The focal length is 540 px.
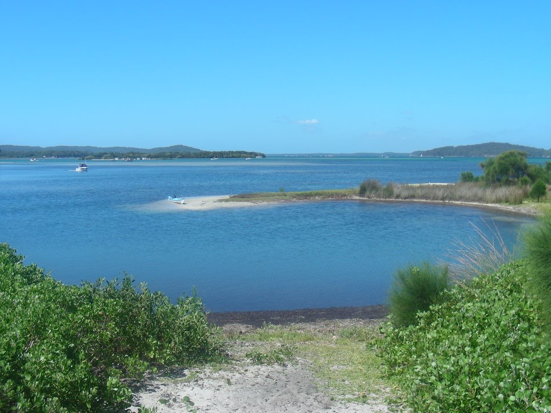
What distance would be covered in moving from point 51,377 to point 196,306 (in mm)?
3300

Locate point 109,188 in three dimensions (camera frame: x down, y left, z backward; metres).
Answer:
(-1.89, 17.85, -57.87)

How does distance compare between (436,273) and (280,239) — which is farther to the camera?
(280,239)

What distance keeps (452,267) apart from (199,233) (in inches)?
658

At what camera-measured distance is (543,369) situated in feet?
14.1

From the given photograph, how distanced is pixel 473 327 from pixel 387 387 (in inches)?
52.1

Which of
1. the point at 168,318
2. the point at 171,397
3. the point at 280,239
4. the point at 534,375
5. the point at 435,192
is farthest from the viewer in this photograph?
the point at 435,192

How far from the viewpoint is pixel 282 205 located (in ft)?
128

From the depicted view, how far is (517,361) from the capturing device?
14.6ft

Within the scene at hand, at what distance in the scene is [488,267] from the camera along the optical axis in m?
10.2

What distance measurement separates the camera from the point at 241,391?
5936 mm

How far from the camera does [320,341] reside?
9.40 meters

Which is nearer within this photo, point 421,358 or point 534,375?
point 534,375

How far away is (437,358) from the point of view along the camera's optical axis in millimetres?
5258

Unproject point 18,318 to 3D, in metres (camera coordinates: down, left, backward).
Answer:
(1.02, 2.34, -4.90)

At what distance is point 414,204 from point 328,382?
117ft

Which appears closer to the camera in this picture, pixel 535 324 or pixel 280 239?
pixel 535 324

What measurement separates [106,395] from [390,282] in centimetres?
1216

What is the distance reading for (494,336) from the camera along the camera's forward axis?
17.2ft

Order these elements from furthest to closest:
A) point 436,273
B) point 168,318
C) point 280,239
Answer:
point 280,239 → point 436,273 → point 168,318

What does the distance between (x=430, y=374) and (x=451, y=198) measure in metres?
38.7

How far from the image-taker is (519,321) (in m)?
5.30

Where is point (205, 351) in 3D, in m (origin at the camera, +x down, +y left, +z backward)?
(1.92, 0.93, -7.16)
